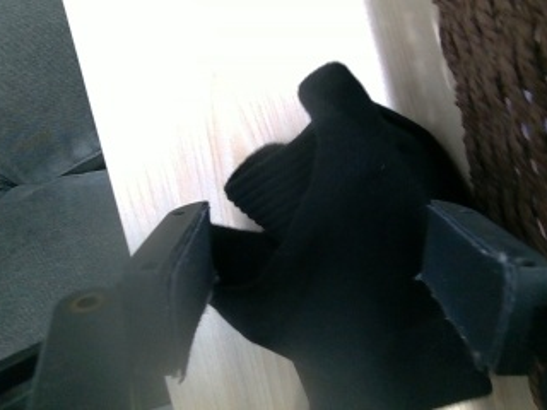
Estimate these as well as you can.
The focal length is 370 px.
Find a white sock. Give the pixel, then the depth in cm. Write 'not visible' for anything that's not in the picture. not visible
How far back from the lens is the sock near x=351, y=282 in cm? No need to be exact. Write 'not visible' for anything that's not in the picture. 15 centimetres
